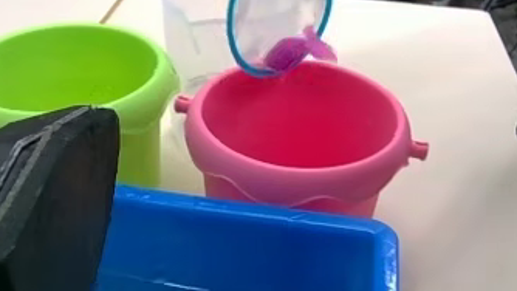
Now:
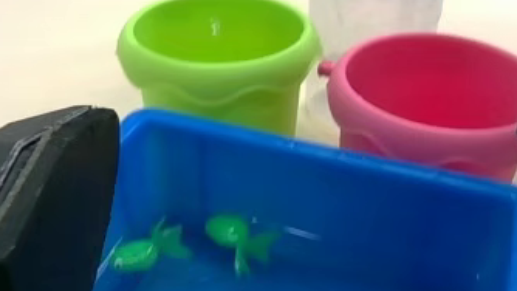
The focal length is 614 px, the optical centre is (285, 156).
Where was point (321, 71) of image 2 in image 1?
[178, 108]
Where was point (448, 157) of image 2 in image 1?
[307, 197]
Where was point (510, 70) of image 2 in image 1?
[365, 96]
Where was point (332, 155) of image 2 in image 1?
[191, 205]
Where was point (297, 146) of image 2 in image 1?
[153, 197]
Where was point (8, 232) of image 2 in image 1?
on the gripper
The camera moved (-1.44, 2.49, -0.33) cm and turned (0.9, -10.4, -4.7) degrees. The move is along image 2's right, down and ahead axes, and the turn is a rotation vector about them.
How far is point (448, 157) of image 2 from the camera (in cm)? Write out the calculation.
In image 1: (307, 197)
Lens distortion: small
Without the rotation = (307, 197) rotated by (-0.9, 10.4, 4.7) degrees = (417, 214)
Shift in y = 214 - 157 = 57 px
Pixels from centre = 214 - 156 = 58 px
Depth = (focal length × move down - pixels from centre × move ahead) / shift = (614 × 2.49 - 58 × (-0.33)) / 57 = (1528.86 - (-19.14)) / 57 = 1548 / 57 = 27.2 cm
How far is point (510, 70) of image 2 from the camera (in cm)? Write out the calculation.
In image 1: (365, 96)
Lens distortion: small
Without the rotation = (365, 96) rotated by (-0.9, 10.4, 4.7) degrees = (487, 115)
Shift in y = 115 - 70 = 45 px
Pixels from centre = 115 - 156 = -41 px
Depth = (focal length × move down - pixels from centre × move ahead) / shift = (614 × 2.49 - (-41) × (-0.33)) / 45 = (1528.86 - 13.53) / 45 = 1515.33 / 45 = 33.7 cm
